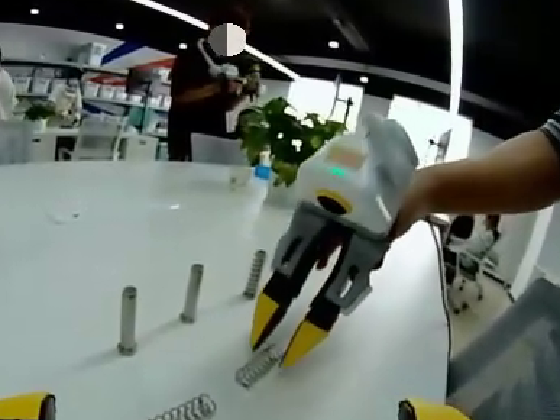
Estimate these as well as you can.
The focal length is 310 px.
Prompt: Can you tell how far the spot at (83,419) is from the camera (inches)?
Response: 5.0

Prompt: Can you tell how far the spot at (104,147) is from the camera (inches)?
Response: 103.1

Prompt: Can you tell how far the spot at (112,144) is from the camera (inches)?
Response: 105.3

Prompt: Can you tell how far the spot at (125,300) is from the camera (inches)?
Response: 7.4

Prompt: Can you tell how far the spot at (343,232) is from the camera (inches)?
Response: 9.7

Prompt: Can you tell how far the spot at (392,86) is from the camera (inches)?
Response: 196.9

